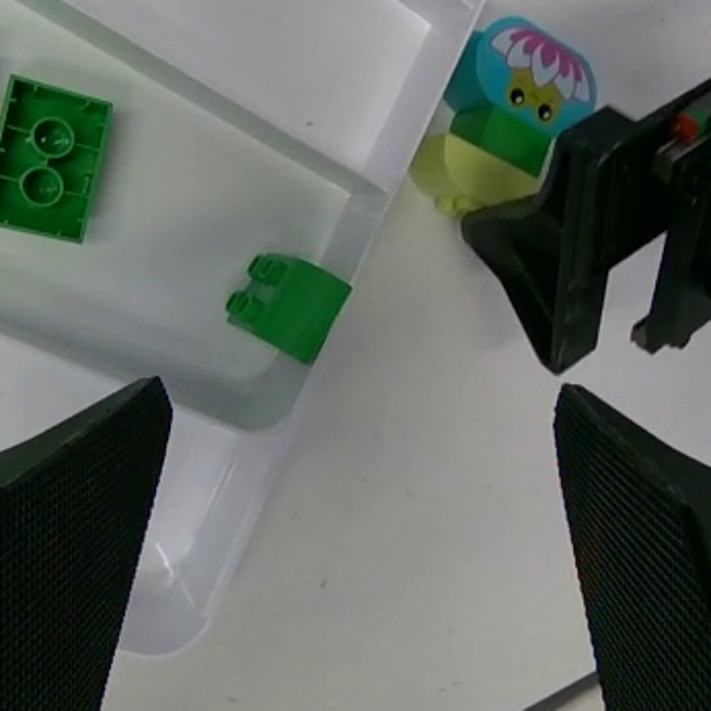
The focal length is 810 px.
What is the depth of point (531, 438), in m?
0.39
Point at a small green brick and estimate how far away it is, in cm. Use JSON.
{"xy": [52, 138], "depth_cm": 26.3}
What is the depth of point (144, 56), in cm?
27.3
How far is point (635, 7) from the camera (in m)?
0.39
